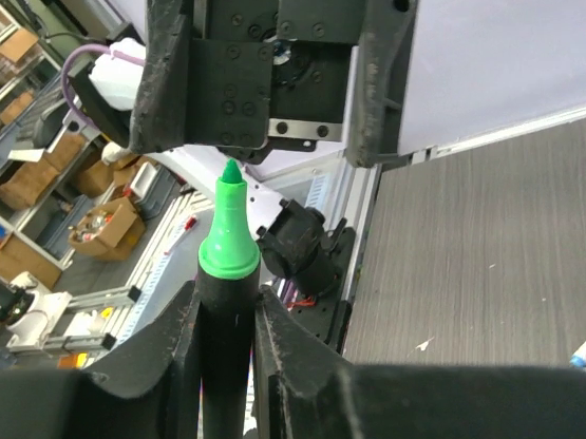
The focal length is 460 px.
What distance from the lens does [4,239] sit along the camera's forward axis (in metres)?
3.321

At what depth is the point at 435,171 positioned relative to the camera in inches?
28.16

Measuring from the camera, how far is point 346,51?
223mm

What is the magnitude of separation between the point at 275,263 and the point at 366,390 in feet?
1.812

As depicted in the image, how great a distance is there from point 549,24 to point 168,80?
648 millimetres

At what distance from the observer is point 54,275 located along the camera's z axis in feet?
11.533

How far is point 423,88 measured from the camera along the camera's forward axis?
75.5 centimetres

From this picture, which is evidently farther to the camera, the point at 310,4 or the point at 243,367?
the point at 310,4

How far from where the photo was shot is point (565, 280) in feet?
1.629

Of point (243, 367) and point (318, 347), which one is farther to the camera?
point (243, 367)

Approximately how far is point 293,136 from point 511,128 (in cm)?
57.3

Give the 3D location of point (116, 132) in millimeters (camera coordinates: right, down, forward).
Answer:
(-208, -103, 518)

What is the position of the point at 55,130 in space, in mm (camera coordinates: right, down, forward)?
(-390, -148, 711)

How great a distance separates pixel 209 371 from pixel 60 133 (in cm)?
70.3

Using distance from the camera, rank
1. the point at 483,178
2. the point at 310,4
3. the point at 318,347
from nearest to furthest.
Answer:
1. the point at 318,347
2. the point at 310,4
3. the point at 483,178

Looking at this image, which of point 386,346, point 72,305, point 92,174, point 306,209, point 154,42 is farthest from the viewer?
point 92,174

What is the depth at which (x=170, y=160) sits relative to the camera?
560 mm

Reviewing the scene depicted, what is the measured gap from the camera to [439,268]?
0.591 m

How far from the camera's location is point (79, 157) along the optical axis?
3997 mm

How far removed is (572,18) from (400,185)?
0.297 meters

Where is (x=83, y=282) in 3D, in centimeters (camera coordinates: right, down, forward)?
(-154.2, 46.4, 319.5)

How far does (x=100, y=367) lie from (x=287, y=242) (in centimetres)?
49.9

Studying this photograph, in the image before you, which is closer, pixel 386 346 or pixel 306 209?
pixel 386 346
